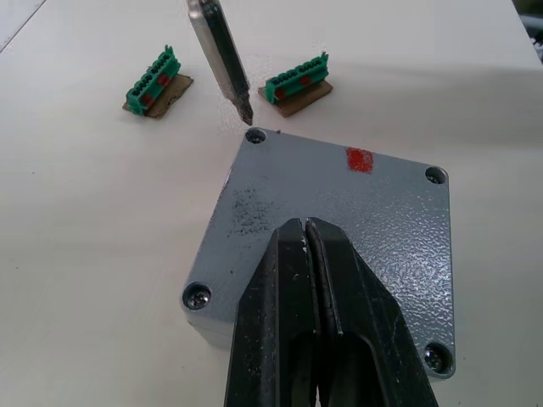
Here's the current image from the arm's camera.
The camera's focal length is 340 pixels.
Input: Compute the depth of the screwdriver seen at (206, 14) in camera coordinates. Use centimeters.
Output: approx. 9.1 centimeters
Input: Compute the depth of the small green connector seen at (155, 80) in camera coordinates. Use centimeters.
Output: approx. 19.2 centimeters
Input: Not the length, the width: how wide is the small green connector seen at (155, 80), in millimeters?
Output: approx. 13 millimeters
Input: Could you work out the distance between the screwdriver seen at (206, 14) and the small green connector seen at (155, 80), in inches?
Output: approx. 4.5 inches
